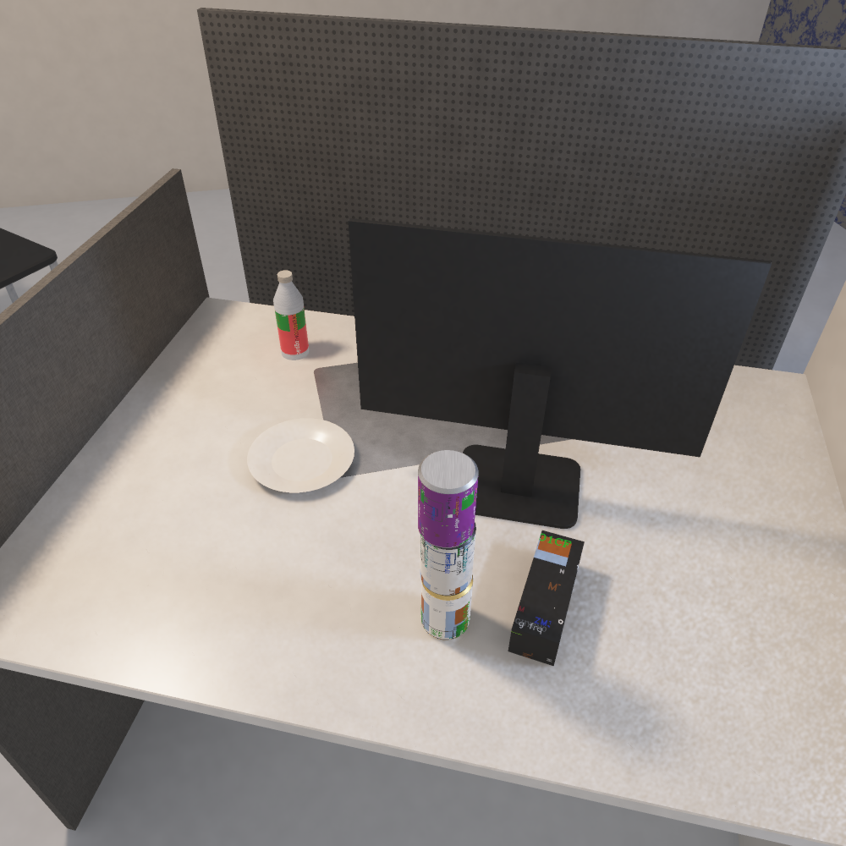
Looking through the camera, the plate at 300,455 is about 1.35 m away.
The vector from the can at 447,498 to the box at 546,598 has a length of 0.30 m.
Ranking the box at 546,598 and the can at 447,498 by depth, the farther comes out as the box.
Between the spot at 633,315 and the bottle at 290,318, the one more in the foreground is the spot at 633,315.
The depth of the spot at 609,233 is 1.71 m.
